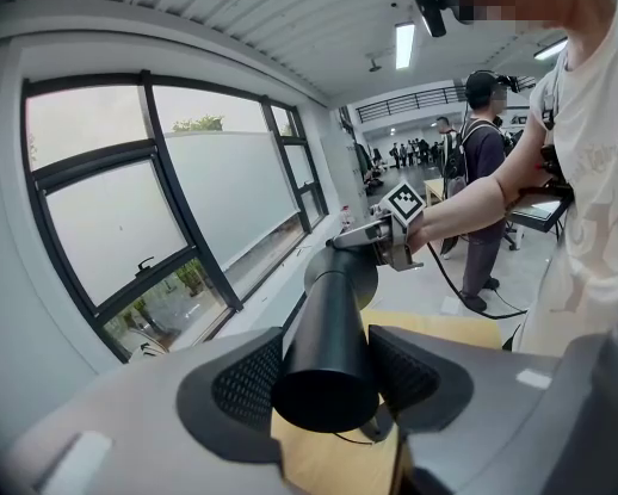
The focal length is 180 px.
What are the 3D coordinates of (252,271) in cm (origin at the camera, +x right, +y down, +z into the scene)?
(-62.1, 26.3, 193.7)

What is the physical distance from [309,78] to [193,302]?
360.9cm

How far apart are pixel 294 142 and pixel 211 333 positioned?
114.23 inches

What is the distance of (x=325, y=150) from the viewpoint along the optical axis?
3052mm

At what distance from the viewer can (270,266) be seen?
82.16 inches

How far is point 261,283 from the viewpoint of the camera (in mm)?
1874

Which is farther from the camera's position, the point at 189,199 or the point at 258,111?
the point at 258,111

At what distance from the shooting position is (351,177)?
3.086 meters

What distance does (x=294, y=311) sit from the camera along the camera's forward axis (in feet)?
6.057

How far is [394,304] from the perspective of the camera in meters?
1.642

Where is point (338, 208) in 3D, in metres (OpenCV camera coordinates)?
(0.574, -0.782, 3.471)

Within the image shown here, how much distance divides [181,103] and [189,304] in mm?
1758

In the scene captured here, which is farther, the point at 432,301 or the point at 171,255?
the point at 432,301

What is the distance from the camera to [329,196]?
3432 mm

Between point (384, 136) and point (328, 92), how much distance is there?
2.580 metres

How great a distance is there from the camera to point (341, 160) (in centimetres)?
301.3

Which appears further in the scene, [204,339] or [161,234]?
[204,339]

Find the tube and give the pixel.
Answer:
[331, 328]
